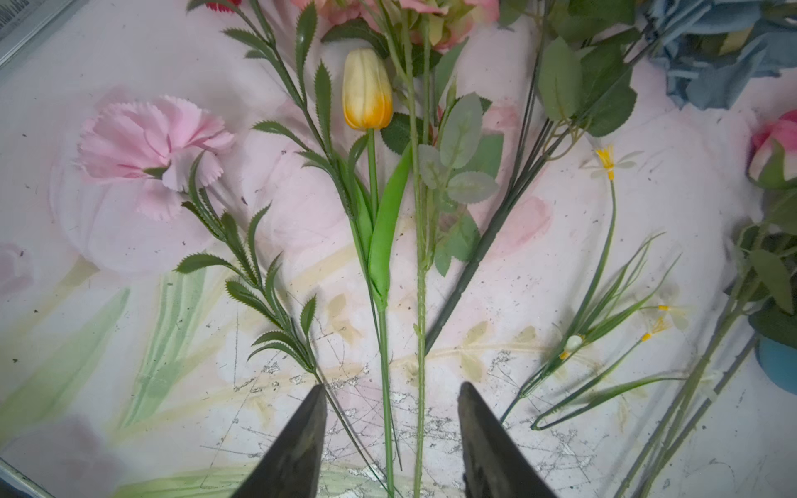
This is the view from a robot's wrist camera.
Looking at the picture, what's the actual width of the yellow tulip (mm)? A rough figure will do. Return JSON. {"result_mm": 31}
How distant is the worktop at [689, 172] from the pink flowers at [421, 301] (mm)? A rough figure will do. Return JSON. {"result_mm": 258}
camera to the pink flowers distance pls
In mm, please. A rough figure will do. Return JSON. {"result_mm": 201}
